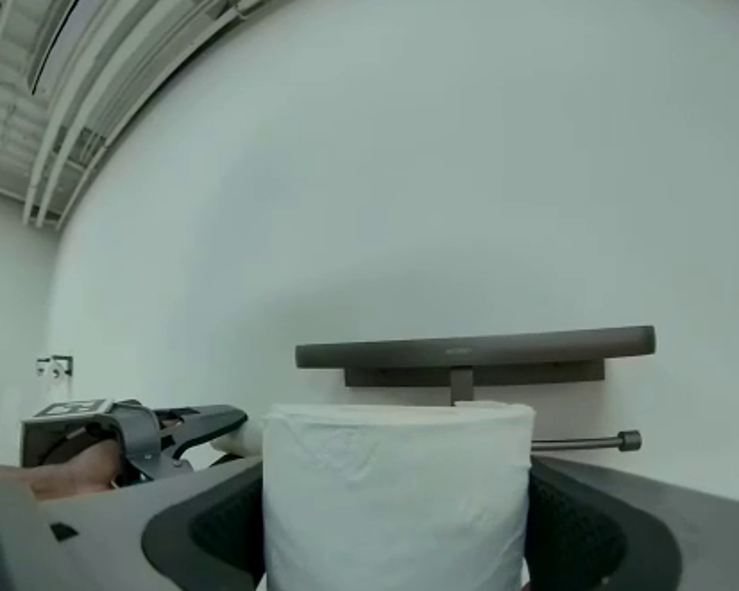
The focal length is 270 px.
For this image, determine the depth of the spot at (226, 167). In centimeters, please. 52.8 cm
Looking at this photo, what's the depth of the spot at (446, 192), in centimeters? 31.3 cm
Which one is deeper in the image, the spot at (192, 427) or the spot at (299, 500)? the spot at (192, 427)
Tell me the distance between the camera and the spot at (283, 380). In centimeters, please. 34.9 cm
